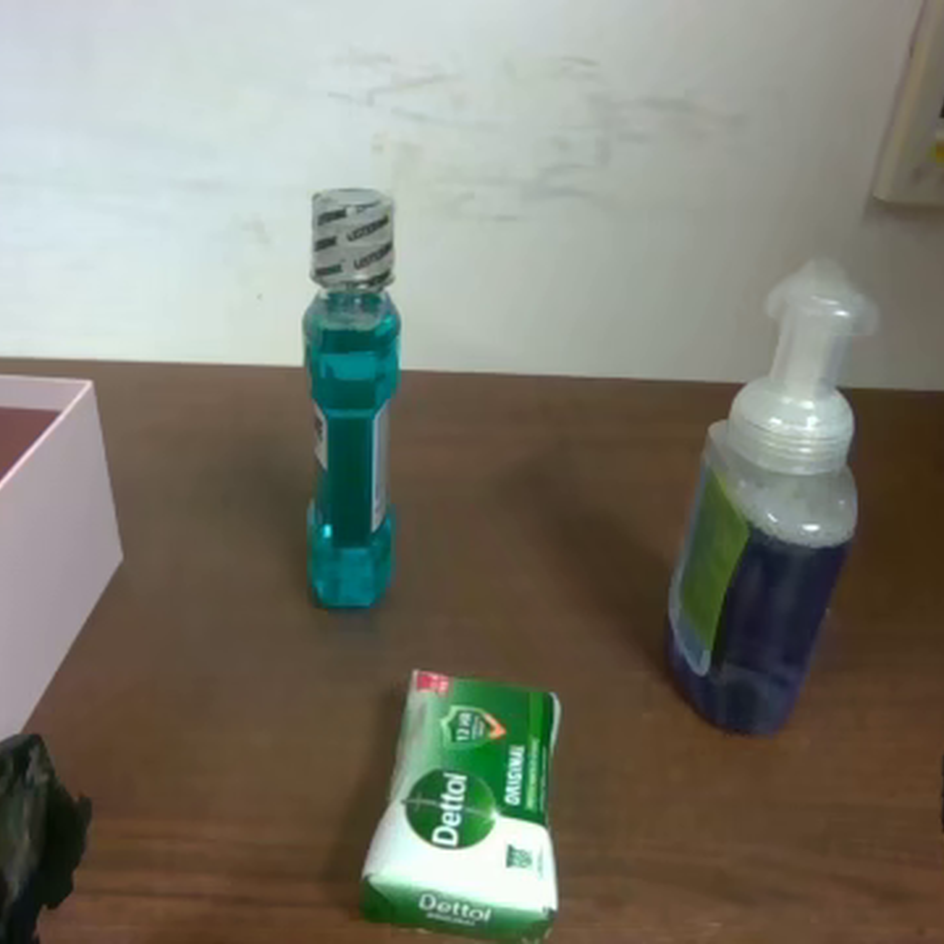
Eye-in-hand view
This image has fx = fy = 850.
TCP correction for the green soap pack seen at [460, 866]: 0.3 cm to the left, 13.3 cm down
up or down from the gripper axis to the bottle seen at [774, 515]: down
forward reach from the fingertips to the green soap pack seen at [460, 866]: 10.2 cm
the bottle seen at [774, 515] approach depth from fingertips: 19.0 cm
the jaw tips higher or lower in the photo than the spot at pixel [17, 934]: higher
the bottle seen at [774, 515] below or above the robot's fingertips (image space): above
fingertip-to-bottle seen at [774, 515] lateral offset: 10.5 cm to the right
